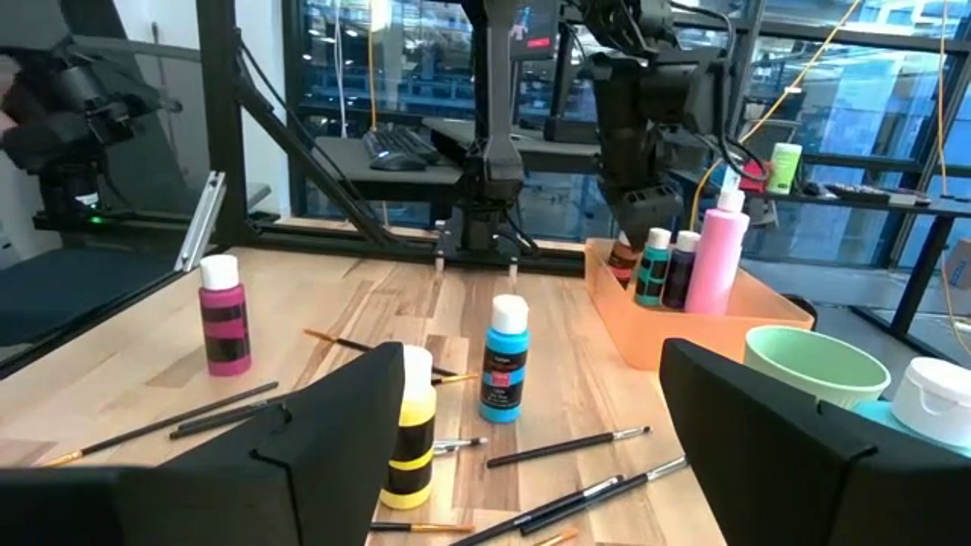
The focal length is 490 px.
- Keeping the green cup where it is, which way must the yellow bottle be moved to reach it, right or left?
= right
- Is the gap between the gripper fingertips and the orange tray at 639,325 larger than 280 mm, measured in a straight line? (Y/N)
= Y.
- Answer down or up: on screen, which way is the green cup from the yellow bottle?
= up
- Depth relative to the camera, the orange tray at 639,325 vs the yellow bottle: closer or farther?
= farther
